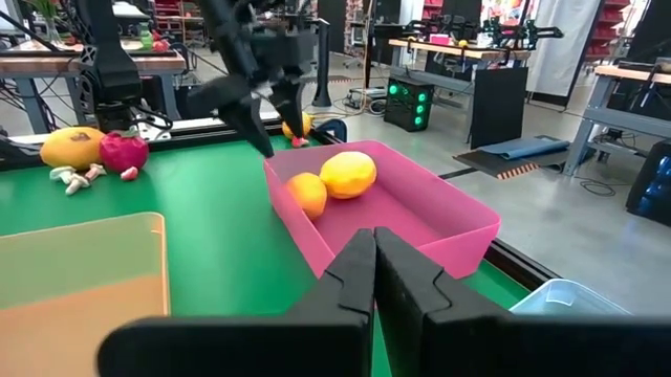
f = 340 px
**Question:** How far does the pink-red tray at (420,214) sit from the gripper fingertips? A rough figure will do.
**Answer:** approx. 14 in

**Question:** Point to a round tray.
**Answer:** can't see any round tray

